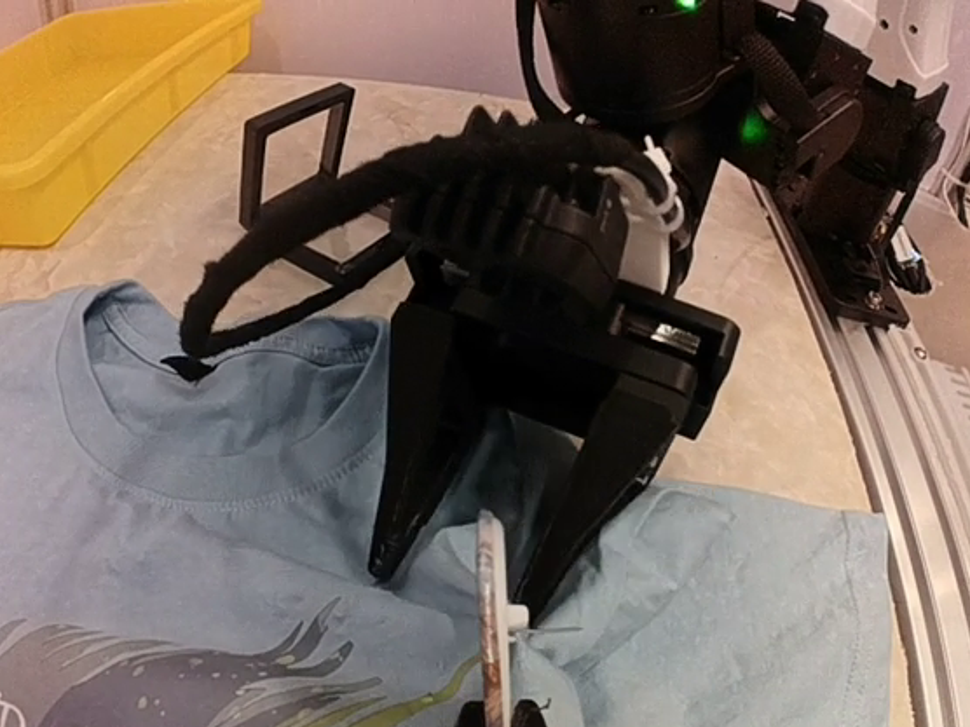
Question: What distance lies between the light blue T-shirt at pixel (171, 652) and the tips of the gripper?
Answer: 12.6 centimeters

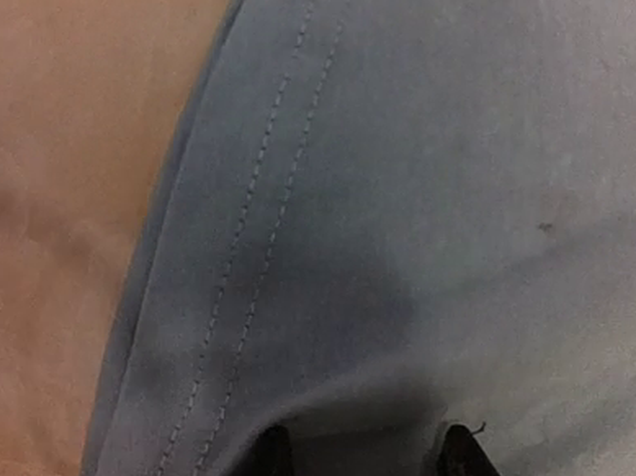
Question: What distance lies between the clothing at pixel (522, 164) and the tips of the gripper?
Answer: 6.0 centimeters

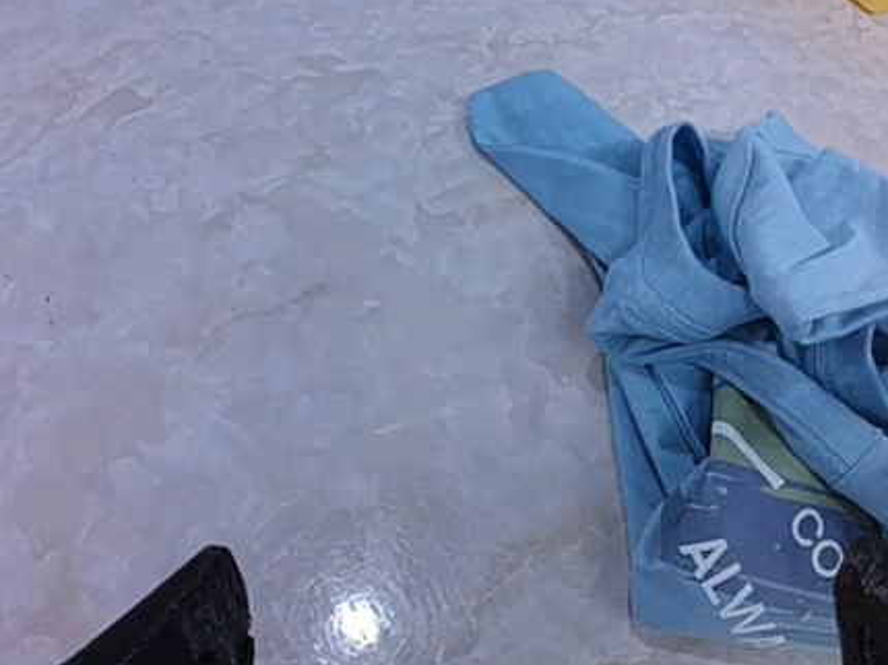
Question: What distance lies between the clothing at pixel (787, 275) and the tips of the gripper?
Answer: 13.6 centimeters

